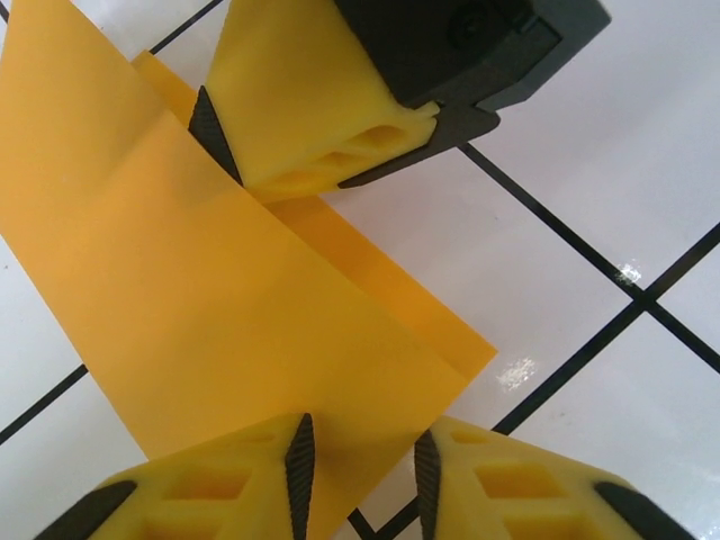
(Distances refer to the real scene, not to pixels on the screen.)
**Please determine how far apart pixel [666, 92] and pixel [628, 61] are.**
0.7 inches

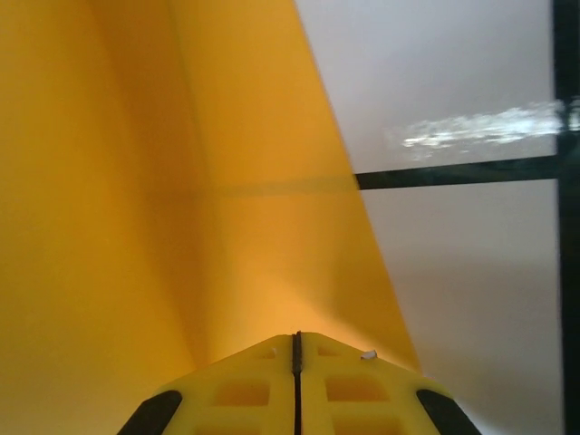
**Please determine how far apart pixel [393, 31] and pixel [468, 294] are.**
2.2 inches

